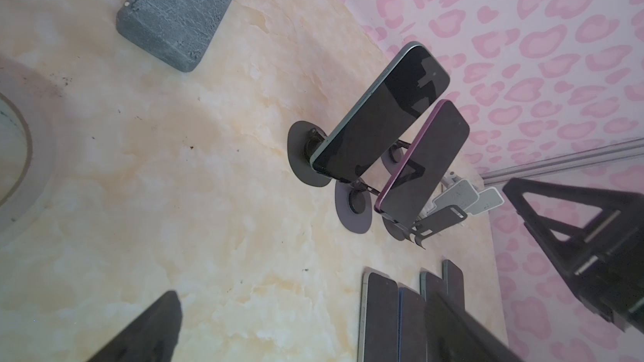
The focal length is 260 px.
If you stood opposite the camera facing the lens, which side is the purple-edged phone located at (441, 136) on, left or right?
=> left
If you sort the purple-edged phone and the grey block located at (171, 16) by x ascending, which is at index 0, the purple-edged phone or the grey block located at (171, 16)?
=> the grey block
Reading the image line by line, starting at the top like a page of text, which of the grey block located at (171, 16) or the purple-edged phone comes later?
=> the purple-edged phone
